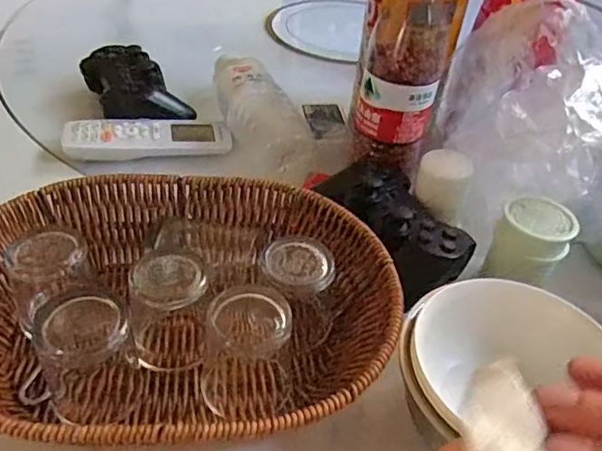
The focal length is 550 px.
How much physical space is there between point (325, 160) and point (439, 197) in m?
0.136

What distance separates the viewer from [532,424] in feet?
0.569

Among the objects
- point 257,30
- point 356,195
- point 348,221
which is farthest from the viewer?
point 257,30

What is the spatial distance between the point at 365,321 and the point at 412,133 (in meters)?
0.196

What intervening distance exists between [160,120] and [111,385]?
0.992 feet

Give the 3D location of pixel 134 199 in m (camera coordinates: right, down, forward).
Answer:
(-0.123, -0.019, 0.399)

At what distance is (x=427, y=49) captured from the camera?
0.439 meters

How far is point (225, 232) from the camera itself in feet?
1.340

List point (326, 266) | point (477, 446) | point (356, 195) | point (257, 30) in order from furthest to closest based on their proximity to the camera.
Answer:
point (257, 30)
point (356, 195)
point (326, 266)
point (477, 446)

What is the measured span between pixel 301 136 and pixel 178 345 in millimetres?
222

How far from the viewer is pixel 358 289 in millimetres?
364

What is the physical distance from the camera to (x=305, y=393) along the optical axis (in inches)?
13.23

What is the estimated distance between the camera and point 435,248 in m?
0.395

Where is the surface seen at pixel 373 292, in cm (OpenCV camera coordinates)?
(4.6, 4.3, 34.9)

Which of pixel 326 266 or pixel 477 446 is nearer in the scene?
pixel 477 446

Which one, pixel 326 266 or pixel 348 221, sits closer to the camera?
pixel 326 266

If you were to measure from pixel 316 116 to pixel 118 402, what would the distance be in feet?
1.162

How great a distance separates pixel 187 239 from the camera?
0.405 metres

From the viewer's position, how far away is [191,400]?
0.326 meters

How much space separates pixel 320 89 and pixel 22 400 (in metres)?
0.529

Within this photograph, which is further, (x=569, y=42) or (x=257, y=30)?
(x=257, y=30)

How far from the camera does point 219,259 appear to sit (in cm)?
40.9

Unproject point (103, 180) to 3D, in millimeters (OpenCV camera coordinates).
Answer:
(-144, -33, 392)
